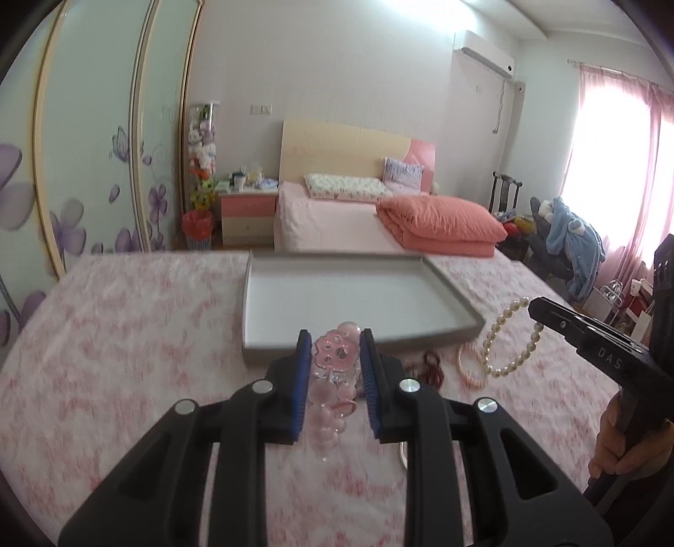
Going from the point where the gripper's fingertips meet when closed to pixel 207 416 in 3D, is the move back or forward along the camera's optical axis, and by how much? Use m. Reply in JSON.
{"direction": "back", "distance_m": 0.069}

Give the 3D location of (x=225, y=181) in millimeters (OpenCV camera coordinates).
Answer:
(-911, -770, 1903)

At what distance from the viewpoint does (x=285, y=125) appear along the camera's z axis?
1.859 metres

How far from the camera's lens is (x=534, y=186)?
2.158 m

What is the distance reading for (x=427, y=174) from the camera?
2.326m

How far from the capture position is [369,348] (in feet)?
0.323

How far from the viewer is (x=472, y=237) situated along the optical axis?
1309mm

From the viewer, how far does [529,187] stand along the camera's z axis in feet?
7.297

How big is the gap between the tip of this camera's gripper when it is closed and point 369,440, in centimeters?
14.5

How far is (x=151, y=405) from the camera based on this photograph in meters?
0.186

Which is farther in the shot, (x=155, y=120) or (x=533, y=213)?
(x=533, y=213)

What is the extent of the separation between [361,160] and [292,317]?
84.15 inches

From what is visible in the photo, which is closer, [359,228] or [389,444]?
[389,444]

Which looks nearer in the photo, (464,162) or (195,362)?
(195,362)

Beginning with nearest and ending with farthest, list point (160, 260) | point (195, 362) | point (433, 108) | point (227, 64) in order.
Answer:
1. point (195, 362)
2. point (160, 260)
3. point (227, 64)
4. point (433, 108)

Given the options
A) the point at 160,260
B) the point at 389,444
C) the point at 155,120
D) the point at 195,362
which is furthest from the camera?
the point at 155,120

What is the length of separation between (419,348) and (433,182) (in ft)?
8.411

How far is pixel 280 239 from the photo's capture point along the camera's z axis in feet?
5.021

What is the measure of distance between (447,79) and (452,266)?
2566mm

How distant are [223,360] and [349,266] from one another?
0.274 metres

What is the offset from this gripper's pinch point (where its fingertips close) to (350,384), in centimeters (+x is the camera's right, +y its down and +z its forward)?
(0.7, 1.7, -1.7)

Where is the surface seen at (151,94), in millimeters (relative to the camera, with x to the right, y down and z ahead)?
(-1128, -1101, 977)

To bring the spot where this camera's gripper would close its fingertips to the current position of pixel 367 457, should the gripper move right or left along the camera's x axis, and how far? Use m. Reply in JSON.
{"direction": "right", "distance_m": 0.029}

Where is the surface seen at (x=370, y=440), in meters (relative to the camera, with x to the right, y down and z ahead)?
(0.033, 0.155, 0.205)

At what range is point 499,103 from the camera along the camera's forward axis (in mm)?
2115

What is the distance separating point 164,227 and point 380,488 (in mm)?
2042

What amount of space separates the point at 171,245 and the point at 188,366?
1.951 meters
